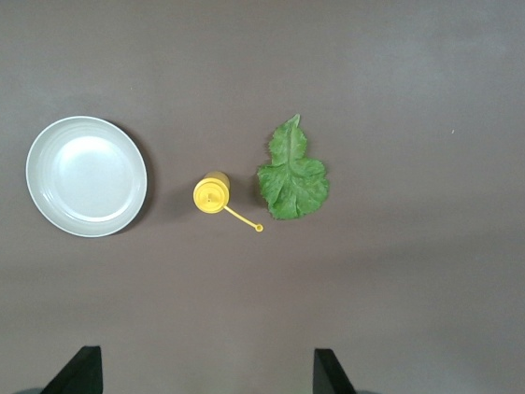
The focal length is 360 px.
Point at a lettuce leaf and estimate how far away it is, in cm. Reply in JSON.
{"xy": [293, 182], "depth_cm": 60.5}
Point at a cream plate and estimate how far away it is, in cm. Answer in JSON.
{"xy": [86, 168], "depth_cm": 60.4}
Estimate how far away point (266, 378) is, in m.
0.708
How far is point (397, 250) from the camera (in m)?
0.648
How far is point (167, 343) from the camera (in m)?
0.689
